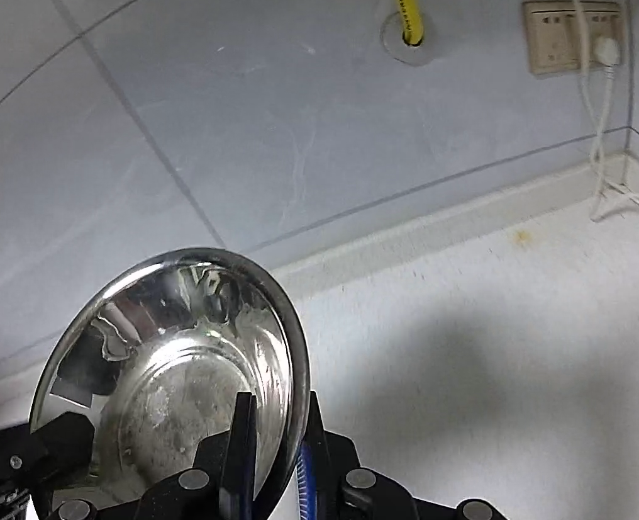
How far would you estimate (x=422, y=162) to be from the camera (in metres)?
0.416

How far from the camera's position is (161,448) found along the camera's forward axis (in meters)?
0.125

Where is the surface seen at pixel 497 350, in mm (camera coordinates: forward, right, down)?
(354, 182, 84)

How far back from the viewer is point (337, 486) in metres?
0.070

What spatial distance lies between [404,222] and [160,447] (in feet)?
1.276

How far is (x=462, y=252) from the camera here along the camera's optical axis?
0.459 metres

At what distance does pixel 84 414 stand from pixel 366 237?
1.237 feet

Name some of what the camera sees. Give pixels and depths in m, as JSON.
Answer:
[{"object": "counter", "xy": [486, 386], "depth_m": 0.333}]

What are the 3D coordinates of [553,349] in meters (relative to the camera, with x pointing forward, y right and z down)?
(0.333, 0.239, 0.081)

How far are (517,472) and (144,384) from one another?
0.303m

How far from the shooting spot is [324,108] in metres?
0.362

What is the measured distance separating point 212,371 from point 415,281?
0.343 metres

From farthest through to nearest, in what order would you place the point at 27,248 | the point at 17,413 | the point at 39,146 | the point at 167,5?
the point at 17,413
the point at 27,248
the point at 39,146
the point at 167,5

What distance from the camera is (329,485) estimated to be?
0.229 feet

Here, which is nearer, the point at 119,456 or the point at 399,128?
the point at 119,456

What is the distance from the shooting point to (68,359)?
0.456 feet

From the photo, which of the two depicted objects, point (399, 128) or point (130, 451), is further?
point (399, 128)

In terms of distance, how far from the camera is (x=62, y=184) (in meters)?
0.350
